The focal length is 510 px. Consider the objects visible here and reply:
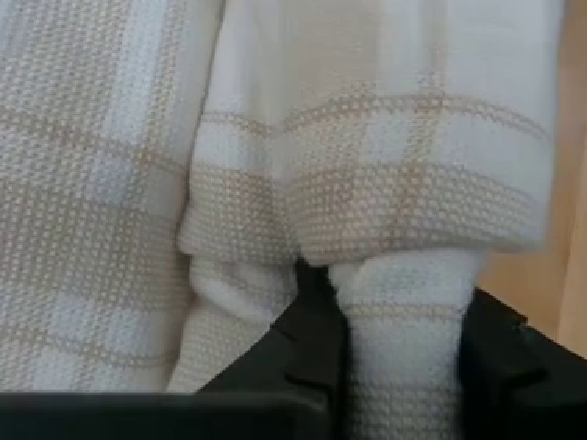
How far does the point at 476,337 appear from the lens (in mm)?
69

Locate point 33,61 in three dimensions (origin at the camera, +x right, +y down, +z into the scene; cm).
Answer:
(-4.8, -3.0, 9.7)

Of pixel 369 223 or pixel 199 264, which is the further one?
pixel 199 264

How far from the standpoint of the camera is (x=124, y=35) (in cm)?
10.3

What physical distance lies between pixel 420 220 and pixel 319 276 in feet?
0.084

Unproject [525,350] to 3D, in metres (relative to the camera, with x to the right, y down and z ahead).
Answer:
(0.031, 0.017, 0.065)

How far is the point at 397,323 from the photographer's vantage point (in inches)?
2.88

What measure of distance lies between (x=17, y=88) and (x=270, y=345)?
0.069m

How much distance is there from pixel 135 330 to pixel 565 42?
0.535ft

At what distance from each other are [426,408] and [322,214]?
0.034m

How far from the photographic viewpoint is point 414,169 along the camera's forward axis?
0.078m

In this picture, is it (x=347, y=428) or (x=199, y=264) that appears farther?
(x=199, y=264)

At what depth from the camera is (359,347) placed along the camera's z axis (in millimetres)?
74

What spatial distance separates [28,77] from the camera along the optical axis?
0.097 meters

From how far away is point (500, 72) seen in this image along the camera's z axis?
0.271 feet

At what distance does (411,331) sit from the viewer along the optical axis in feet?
0.239

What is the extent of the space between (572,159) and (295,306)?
0.450 feet

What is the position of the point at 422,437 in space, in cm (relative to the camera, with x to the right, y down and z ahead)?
(1.8, 3.0, 7.0)

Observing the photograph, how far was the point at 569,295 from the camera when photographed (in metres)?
0.175

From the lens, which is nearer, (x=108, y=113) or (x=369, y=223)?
(x=369, y=223)

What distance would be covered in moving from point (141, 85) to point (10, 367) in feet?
0.205
